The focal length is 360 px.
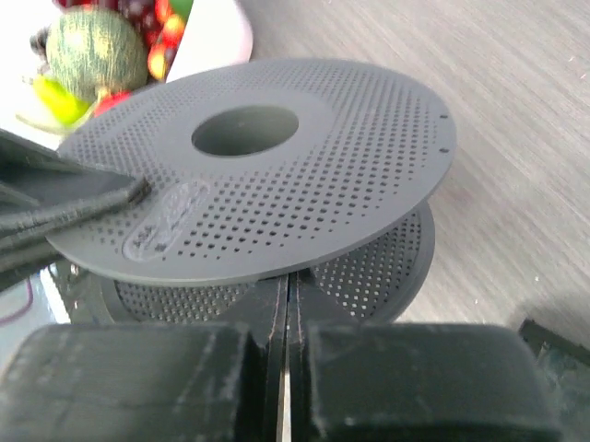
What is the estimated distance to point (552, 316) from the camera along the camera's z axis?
33.1 cm

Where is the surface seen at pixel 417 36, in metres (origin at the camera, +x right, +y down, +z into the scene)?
(0.136, -0.208, 0.403)

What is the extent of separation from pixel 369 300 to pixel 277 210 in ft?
0.228

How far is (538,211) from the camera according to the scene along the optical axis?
0.343m

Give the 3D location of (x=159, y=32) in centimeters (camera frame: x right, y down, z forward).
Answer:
(-18.0, -24.8, 47.2)

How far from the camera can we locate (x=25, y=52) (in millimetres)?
503

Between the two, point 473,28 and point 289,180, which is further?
point 473,28

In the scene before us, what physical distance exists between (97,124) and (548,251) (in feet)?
1.259

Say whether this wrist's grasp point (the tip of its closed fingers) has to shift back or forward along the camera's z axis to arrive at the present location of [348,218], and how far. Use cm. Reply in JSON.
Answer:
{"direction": "back", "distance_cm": 2.5}

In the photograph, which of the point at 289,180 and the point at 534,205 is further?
the point at 534,205

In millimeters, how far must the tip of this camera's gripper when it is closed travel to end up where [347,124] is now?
71

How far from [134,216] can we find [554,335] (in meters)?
0.311

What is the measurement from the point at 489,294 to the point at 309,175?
0.954 feet

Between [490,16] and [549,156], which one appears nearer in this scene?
[549,156]

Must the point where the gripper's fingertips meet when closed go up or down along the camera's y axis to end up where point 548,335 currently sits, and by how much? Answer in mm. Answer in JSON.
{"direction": "down", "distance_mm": 69}

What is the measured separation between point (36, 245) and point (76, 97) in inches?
17.35

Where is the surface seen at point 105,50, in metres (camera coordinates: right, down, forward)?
(-0.235, -0.210, 0.441)

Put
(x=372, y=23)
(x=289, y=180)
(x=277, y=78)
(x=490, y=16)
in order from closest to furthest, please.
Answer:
(x=289, y=180) < (x=277, y=78) < (x=490, y=16) < (x=372, y=23)

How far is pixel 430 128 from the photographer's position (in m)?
0.160

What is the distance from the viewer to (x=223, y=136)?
19.7 centimetres

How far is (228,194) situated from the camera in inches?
5.61

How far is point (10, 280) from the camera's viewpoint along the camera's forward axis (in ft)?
0.457

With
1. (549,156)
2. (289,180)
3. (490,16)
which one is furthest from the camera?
(490,16)

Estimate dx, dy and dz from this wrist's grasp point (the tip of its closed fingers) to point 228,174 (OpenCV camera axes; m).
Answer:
(-0.026, -0.037, 0.003)

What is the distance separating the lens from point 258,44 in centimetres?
47.7

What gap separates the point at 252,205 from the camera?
13.6 cm

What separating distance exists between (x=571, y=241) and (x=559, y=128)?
4.31 inches
